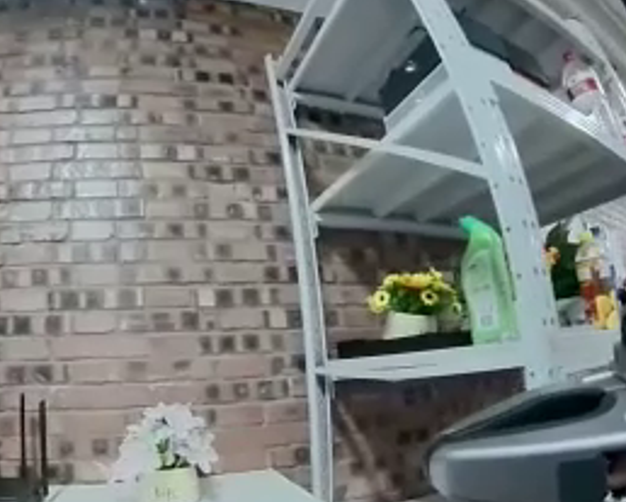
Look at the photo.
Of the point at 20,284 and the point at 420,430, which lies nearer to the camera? the point at 20,284
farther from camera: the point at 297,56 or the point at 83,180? the point at 297,56
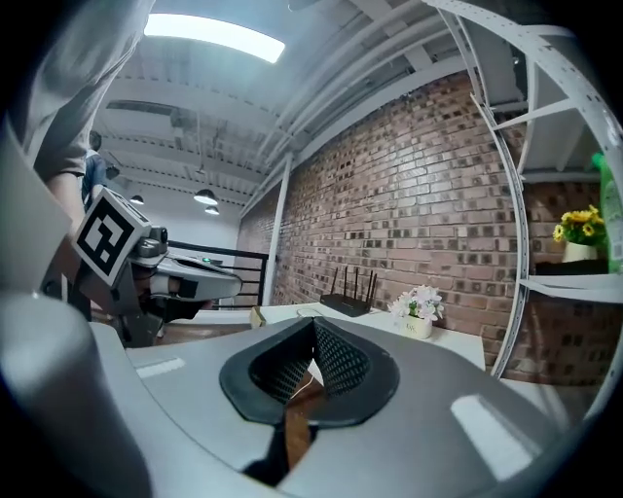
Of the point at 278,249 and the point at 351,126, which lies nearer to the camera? the point at 351,126
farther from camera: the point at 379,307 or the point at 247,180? the point at 247,180
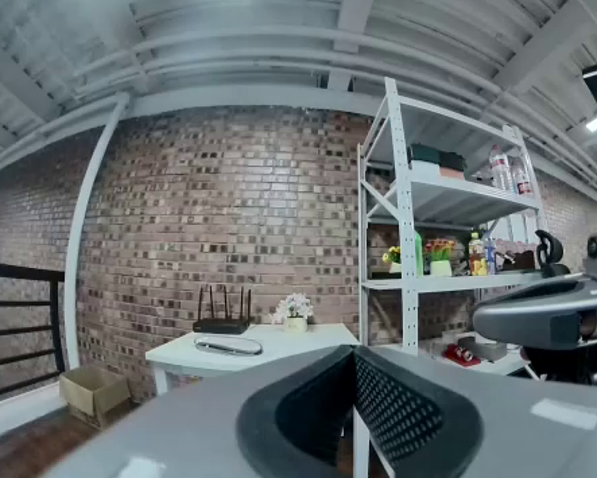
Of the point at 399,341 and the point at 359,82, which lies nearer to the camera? the point at 399,341
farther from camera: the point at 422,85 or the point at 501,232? the point at 422,85
